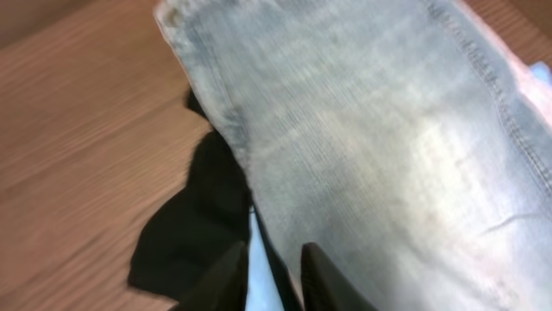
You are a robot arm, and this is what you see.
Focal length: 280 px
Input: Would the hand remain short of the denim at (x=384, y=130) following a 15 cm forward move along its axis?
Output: No
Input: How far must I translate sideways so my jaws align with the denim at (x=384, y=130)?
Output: Right: 7.6 cm
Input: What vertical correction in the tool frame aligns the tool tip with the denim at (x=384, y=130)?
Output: Up: 0.5 cm
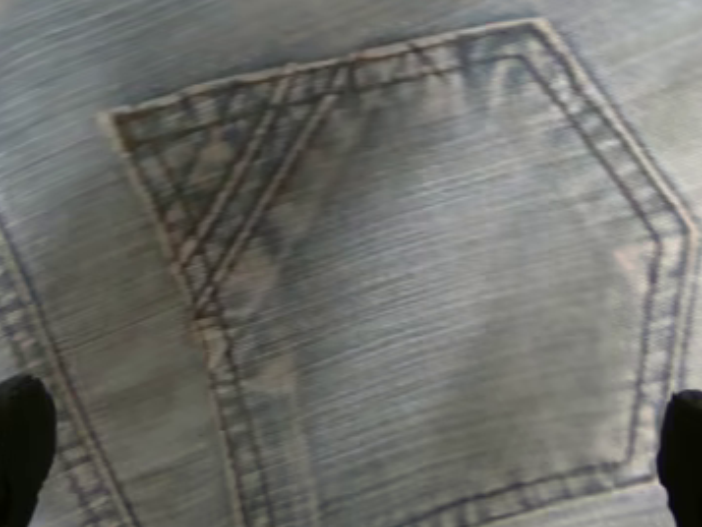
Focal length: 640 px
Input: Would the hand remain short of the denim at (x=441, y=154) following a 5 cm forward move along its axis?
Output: Yes
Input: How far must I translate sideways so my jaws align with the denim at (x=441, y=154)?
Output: Right: 2.1 cm
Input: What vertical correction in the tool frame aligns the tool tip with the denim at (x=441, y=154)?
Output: Up: 0.7 cm
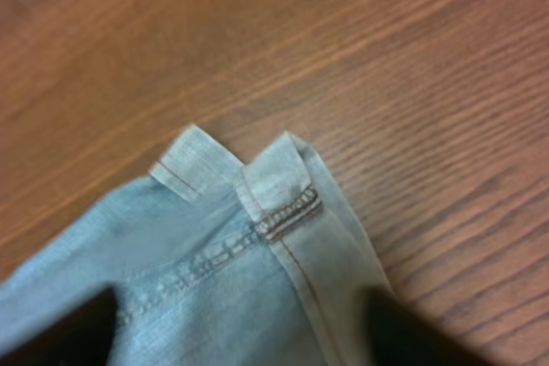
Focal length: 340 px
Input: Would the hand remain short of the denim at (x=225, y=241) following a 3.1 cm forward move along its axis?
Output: Yes
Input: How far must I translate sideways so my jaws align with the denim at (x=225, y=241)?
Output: Left: 0.9 cm
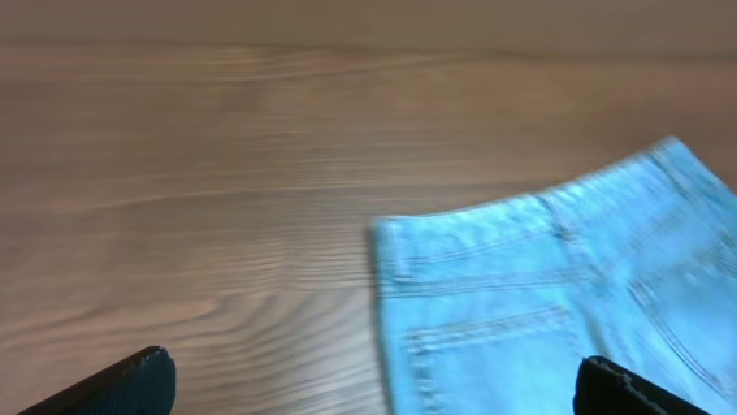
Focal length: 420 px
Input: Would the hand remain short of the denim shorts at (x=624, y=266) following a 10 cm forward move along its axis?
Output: Yes
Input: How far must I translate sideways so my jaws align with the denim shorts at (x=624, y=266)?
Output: Right: 22.4 cm
